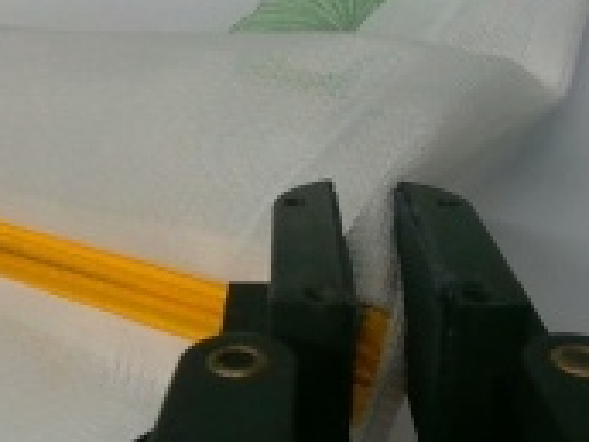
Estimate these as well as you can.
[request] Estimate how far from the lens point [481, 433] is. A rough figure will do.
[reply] 3 inches
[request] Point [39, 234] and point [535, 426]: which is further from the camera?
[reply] Point [39, 234]
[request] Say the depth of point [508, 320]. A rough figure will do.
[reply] 3 inches
